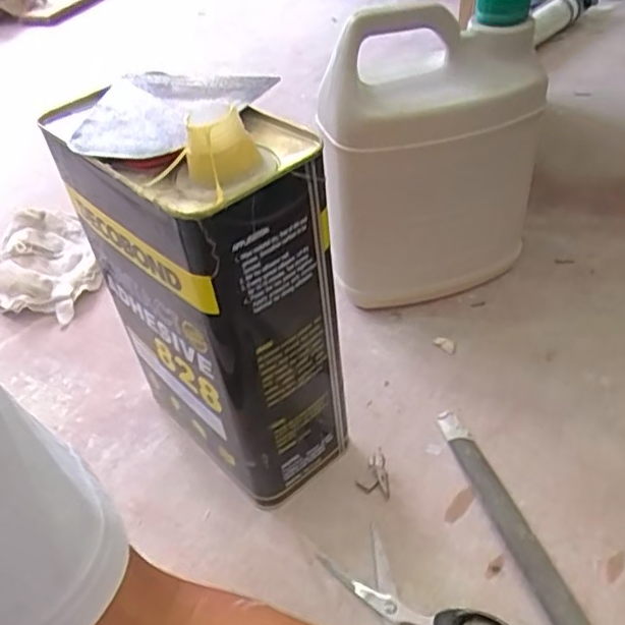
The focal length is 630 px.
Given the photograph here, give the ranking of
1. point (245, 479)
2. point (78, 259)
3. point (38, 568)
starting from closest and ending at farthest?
point (38, 568) < point (245, 479) < point (78, 259)

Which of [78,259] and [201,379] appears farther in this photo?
[78,259]

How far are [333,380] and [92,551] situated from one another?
20.1 cm

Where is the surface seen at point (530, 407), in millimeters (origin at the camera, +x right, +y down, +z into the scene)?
(168, 73, 484)

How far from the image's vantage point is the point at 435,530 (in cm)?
41.6

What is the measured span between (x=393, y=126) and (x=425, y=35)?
91 millimetres

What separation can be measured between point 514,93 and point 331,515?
0.345 meters

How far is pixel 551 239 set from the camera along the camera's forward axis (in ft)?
2.113

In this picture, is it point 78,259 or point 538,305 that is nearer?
point 538,305

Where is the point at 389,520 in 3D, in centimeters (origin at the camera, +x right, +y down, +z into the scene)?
(5.2, 14.1, 42.5)

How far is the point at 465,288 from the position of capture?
22.91 inches

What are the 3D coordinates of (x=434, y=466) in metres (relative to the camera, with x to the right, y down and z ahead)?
(0.088, 0.111, 0.453)

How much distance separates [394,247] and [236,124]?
0.865ft

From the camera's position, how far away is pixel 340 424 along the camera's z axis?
1.481 ft

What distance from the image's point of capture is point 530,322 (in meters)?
0.555

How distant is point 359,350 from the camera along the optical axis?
549 millimetres

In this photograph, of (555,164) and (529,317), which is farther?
(555,164)

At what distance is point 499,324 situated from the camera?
1.835ft

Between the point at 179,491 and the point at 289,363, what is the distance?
0.542 feet

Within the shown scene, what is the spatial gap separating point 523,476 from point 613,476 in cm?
6.1

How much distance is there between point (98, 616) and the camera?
0.812 feet

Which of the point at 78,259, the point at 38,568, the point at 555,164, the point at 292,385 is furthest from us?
the point at 555,164

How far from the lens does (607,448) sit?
45.1 centimetres
